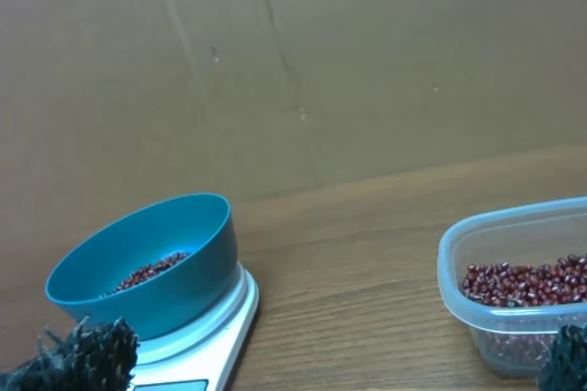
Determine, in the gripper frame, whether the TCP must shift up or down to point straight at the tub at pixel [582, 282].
down
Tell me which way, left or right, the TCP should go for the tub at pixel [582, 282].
right
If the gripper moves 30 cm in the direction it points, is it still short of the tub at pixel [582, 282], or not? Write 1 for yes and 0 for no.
0
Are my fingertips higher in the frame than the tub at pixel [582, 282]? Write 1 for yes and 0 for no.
0
